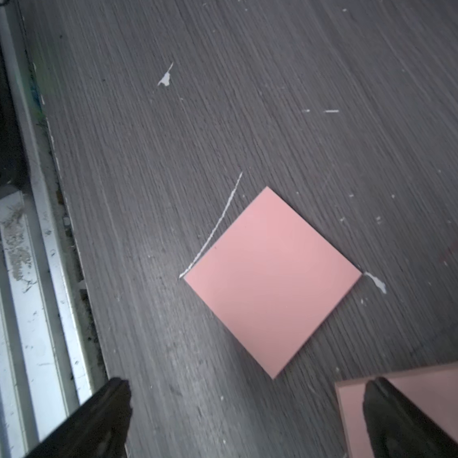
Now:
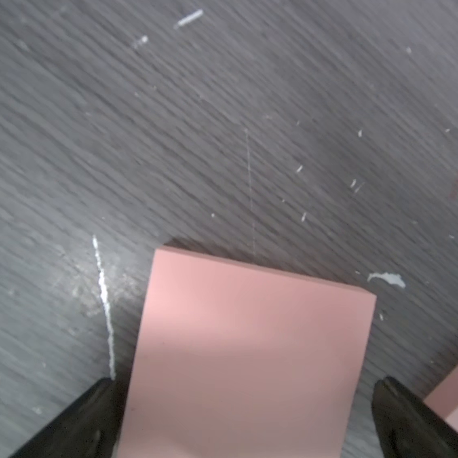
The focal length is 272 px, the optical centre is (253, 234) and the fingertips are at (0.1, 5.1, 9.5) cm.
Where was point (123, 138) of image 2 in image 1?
[276, 141]
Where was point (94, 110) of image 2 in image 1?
[272, 126]
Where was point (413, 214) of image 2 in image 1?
[408, 255]
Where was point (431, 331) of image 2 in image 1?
[392, 333]
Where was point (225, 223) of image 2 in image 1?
[301, 199]
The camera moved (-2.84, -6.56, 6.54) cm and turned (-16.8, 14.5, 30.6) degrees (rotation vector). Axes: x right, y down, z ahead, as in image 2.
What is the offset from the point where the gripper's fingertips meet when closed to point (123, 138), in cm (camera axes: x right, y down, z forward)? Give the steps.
In image 1: (276, 141)
Lens distortion: small, but non-square pixels can throw off triangulation
Depth ≈ 8.7 cm
Right of the camera ≈ -4.2 cm
Down from the camera ≈ -2.9 cm
Offset = (right, down, depth) - fingertips = (-4.2, -2.9, 8.7) - (0.1, 5.1, 9.5) = (-4.3, -8.0, -0.8) cm
Would closing now pinch that exact spot? no
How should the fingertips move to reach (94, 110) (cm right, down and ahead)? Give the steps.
In image 1: (272, 126)
Lens distortion: small, but non-square pixels can throw off triangulation
Depth ≈ 8.5 cm
Right of the camera ≈ -5.0 cm
Down from the camera ≈ -3.6 cm
Offset = (right, down, depth) - fingertips = (-5.0, -3.6, 8.5) - (0.1, 5.1, 9.5) = (-5.1, -8.7, -1.0) cm
Would closing now pinch that exact spot? no
